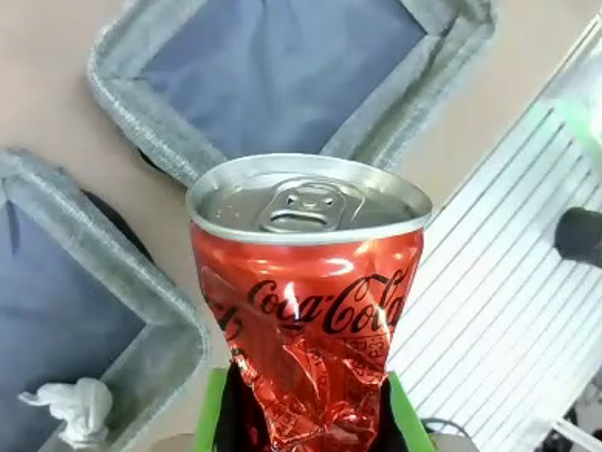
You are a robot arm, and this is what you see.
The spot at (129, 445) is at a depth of 440 mm.
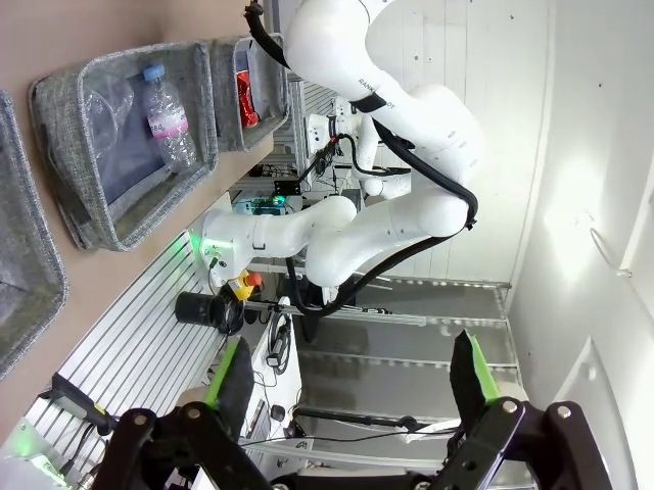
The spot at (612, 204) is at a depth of 1792 mm.
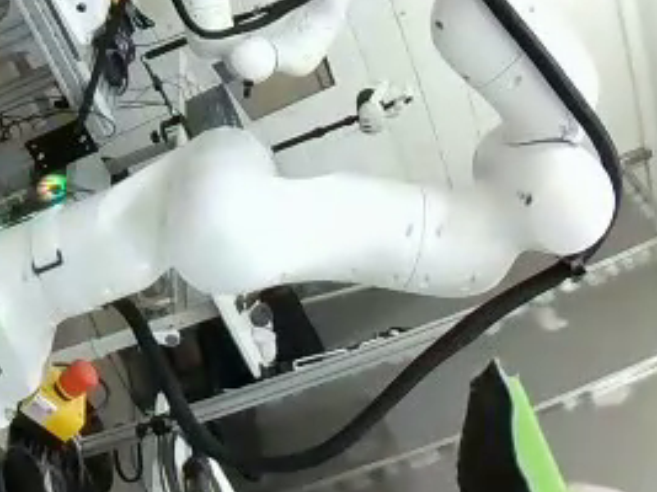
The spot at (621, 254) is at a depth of 3755 mm.
